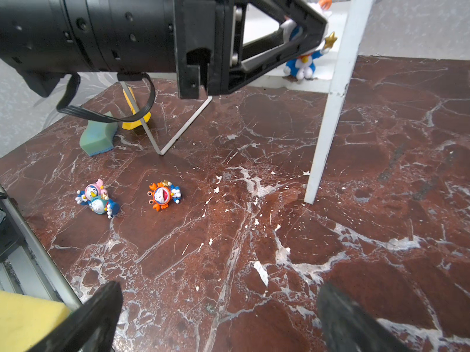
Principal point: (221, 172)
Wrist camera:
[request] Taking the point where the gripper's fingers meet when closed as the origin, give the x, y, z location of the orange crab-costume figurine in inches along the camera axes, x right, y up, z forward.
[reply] -3.2, 1.1, 8.5
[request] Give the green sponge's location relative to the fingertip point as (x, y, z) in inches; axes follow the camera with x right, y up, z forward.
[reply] -10.3, 4.9, 13.2
